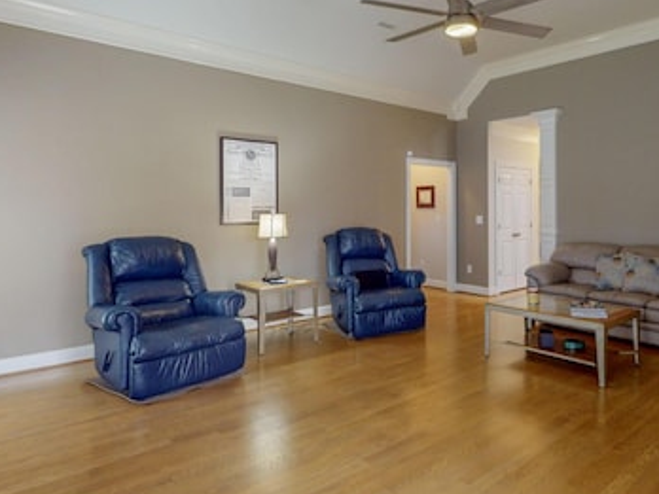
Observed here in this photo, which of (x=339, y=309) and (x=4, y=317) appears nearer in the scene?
(x=4, y=317)

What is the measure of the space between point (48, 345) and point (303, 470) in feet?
9.54

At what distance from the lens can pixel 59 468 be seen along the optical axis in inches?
118

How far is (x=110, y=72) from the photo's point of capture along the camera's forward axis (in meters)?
4.77

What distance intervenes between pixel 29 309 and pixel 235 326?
1.74 meters

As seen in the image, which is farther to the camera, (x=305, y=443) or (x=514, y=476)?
(x=305, y=443)

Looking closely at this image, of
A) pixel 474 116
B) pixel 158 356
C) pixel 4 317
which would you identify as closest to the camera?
pixel 158 356

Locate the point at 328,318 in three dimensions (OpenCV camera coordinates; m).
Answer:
(0.03, 0.82, 6.11)

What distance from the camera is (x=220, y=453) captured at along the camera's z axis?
302cm

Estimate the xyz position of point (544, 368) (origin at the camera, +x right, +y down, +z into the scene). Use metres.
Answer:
(1.79, 1.00, 4.11)

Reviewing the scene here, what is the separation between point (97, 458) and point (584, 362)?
3.25m

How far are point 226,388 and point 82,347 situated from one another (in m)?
1.61

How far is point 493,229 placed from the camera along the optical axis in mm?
7330

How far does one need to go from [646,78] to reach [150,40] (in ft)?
17.1

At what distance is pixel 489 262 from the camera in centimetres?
733

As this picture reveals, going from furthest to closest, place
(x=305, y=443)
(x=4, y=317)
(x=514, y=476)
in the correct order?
1. (x=4, y=317)
2. (x=305, y=443)
3. (x=514, y=476)

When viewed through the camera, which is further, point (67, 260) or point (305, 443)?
point (67, 260)

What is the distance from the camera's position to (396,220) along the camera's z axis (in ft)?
22.7

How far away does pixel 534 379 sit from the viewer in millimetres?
3861

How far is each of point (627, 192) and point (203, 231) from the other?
15.5 ft

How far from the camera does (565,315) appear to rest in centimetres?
389

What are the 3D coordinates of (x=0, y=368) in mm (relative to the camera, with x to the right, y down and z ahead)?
(-2512, 922, 4516)

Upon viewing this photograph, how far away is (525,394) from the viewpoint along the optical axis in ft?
11.7
